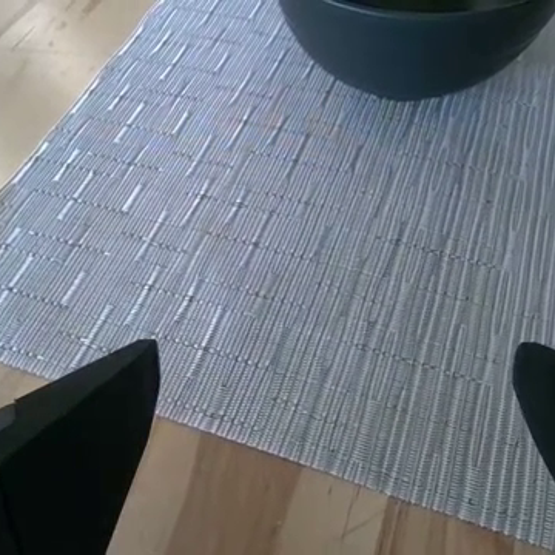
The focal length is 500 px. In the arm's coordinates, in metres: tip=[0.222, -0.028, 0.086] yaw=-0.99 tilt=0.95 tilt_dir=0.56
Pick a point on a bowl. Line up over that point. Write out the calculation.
Bowl: pixel (412, 48)
Where the gripper would land: (325, 473)
Offset right in the picture ≈ 0.038 m
Offset up in the picture ≈ 0.157 m
Picture right, in the arm's axes = (cos(yaw), sin(yaw)) = (cos(-0.99), sin(-0.99)) = (0.549, -0.836)
Picture up, in the arm's axes = (-sin(yaw), cos(yaw)) = (0.836, 0.549)
Move = offset right * picture right + offset up * picture up = 0.038 * (0.549, -0.836) + 0.157 * (0.836, 0.549) = (0.152, 0.054) m
Target = tip + move = (0.222, -0.028) + (0.152, 0.054) = (0.374, 0.026) m
Distance to move = sqrt(0.152^2 + 0.054^2) = 0.161 m
Lined up to begin with (within 0.02 m)? 0.161 >= 0.02, so no
